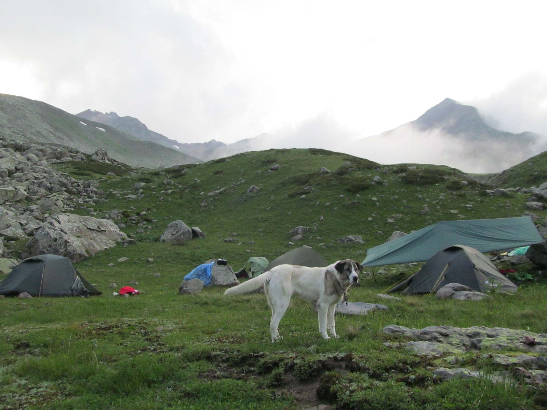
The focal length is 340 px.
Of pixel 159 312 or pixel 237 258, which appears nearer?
pixel 159 312

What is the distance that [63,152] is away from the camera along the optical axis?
231ft

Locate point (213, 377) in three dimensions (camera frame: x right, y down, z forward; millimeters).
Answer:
(-1132, 3279, 6379)

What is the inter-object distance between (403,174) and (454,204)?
880 cm

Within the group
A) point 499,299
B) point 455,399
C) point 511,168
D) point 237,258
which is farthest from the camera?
point 511,168

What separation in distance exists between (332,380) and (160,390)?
3036 mm

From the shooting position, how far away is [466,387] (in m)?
4.67

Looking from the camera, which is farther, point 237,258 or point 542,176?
point 542,176

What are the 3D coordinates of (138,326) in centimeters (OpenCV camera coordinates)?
(-422, 382, 1053)

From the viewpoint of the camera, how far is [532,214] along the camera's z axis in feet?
98.8

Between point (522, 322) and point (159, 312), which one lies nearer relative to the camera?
point (522, 322)

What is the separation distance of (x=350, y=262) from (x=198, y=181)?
46906 mm

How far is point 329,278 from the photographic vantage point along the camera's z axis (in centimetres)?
878

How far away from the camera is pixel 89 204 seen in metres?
43.4

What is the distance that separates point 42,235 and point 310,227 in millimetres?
23519

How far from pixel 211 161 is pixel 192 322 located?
55086 millimetres

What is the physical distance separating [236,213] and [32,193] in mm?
25451

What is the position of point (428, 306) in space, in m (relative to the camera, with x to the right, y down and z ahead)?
(5.49, 3.59, 11.88)

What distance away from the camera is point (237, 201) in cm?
4494

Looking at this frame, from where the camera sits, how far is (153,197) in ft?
160

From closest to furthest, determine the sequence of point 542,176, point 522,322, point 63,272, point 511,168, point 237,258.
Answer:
point 522,322
point 63,272
point 237,258
point 542,176
point 511,168

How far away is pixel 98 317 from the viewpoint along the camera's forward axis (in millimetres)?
12844

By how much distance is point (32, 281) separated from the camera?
1820 centimetres
